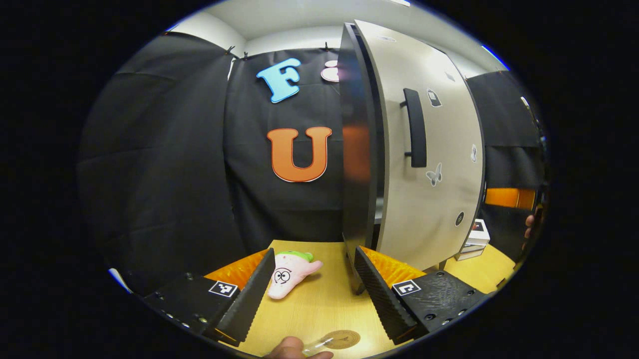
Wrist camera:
Q: Compared with the spot at [245, 280], is the spot at [294, 276] closer to the camera?
(A) Yes
(B) No
A: B
Q: Compared with the spot at [238, 206], is the spot at [364, 295] closer to the camera?
(A) No
(B) Yes
A: B
Q: Compared with the spot at [337, 80], is the spot at [262, 264] closer to the camera?
(A) No
(B) Yes
A: B
Q: Need depth of the spot at [252, 174] from the camera.
(A) 34.2 cm
(B) 74.2 cm
A: B
Q: Straight-line distance, the spot at [262, 264] to the spot at [238, 206]?
(A) 11.5 cm
(B) 76.1 cm
(C) 40.6 cm
(D) 21.6 cm
A: B
